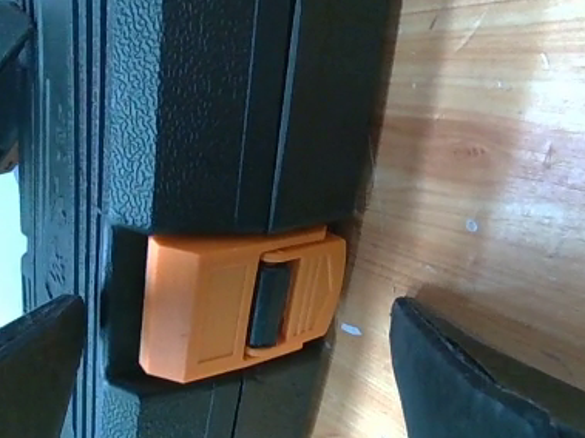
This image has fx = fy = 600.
which is nearer, the surface at (414, 30) or the surface at (250, 19)
A: the surface at (414, 30)
B: the surface at (250, 19)
B
the surface at (252, 352) or the surface at (497, 424) nearer to camera
A: the surface at (252, 352)
B: the surface at (497, 424)
B
Find the depth of the surface at (226, 190).
A: 13.0 cm
B: 39.2 cm
C: 22.5 cm
A
From this vantage point, how far off is the surface at (517, 39)?
A: 22.0 cm
B: 73.1 cm
C: 40.0 cm
D: 12.0 cm
D
Estimate how far from the lens the surface at (303, 178) is.
A: 6.1 cm
B: 13.8 cm
C: 9.1 cm
B
